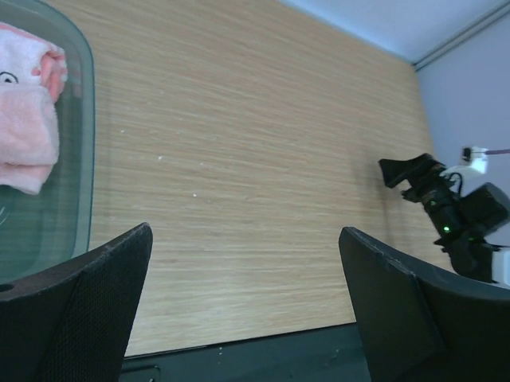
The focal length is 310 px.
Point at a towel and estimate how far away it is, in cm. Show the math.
Pixel: (29, 127)
Edge pixels: (29, 85), (29, 192)
Size in the image = 192 − 85 = 107 px
Physical size ≈ 11.2 cm
Depth = focal length × physical size ÷ size in the image = 310 × 11.2 ÷ 107 = 32.4 cm
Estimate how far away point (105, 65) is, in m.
0.463
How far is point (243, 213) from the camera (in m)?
0.512
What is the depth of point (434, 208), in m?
0.573
